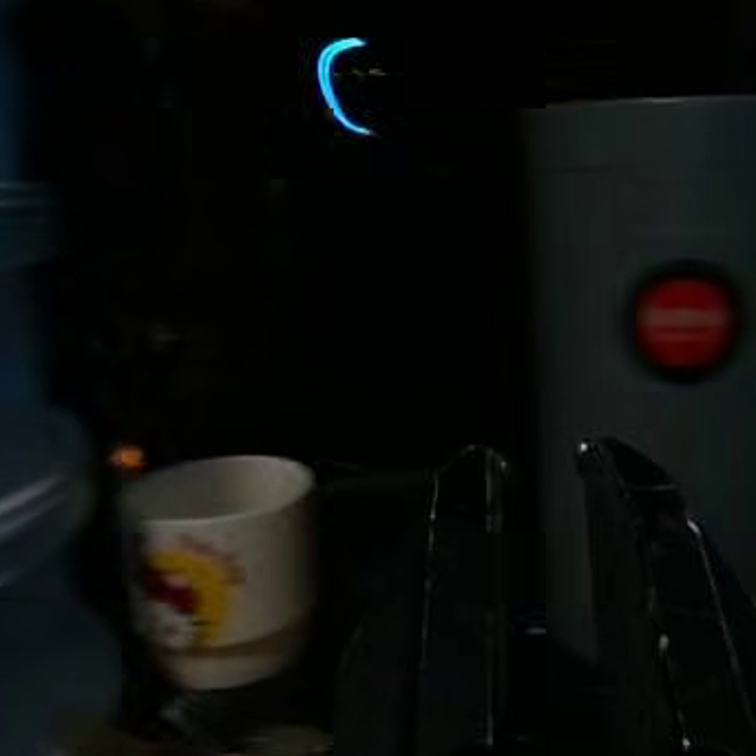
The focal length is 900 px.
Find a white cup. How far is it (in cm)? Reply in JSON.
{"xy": [222, 527], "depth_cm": 36.1}
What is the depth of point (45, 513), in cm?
30.8
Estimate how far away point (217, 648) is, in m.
0.37
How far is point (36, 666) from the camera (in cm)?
36.8
